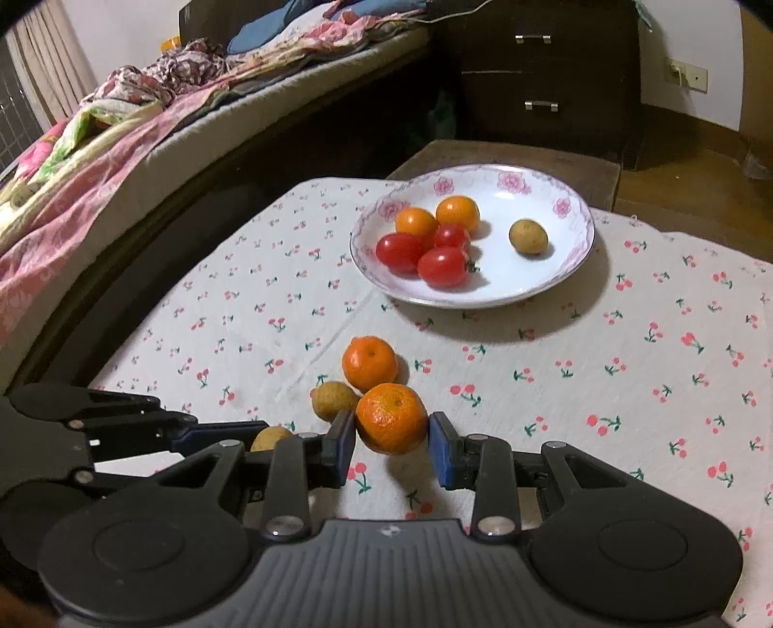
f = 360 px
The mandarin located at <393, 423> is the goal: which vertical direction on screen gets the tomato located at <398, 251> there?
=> down
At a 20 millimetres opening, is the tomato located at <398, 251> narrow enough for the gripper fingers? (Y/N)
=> N
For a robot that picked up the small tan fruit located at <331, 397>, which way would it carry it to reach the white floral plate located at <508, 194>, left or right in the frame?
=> right
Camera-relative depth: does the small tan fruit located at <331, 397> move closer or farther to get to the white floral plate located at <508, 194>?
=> farther
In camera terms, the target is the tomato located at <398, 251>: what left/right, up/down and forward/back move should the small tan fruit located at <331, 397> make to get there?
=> right: 39 millimetres, then up: 94 millimetres, then forward: 55 millimetres
